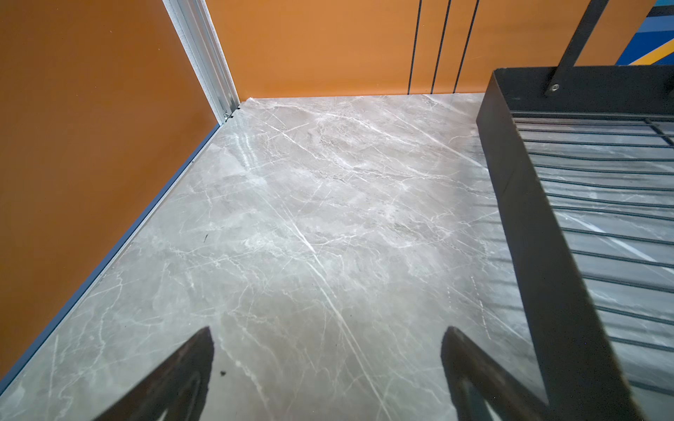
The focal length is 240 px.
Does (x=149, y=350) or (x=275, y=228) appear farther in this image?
(x=275, y=228)

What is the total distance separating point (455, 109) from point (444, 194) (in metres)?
0.168

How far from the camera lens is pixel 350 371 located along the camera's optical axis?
0.149 metres

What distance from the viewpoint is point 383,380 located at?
144 mm

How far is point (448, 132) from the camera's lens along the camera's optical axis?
29.8cm

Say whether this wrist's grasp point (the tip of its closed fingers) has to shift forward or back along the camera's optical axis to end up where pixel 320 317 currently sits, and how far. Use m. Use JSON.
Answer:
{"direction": "forward", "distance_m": 0.077}

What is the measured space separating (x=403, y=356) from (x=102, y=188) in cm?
34.4

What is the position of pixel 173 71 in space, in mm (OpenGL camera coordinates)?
(-236, 192, -361)

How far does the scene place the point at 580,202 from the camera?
0.208m

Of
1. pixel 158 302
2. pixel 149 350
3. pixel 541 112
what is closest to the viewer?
pixel 149 350

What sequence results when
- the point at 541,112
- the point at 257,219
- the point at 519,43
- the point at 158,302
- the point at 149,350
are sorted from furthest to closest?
the point at 519,43 → the point at 541,112 → the point at 257,219 → the point at 158,302 → the point at 149,350

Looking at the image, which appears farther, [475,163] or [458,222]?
[475,163]

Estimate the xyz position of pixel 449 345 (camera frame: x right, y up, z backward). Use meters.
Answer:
(0.048, -0.051, -0.092)

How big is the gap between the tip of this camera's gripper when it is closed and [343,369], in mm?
73

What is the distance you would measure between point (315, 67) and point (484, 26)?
25.4cm

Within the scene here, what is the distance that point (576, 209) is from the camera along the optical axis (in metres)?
0.203

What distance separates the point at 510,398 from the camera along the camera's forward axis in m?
0.064

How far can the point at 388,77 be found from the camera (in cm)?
39.7

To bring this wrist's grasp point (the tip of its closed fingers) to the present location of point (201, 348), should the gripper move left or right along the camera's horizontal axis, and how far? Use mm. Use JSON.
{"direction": "left", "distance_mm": 43}

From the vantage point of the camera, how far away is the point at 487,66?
0.361m

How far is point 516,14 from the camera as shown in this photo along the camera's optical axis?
316 mm

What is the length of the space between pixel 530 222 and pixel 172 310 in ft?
0.864

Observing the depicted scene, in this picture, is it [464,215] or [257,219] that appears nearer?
[464,215]

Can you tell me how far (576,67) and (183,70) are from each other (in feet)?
1.650

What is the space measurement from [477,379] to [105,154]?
37.9cm

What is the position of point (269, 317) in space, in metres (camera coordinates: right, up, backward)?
(-0.044, -0.078, -0.175)

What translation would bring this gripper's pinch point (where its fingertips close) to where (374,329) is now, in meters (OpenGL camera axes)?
(0.032, -0.028, -0.068)
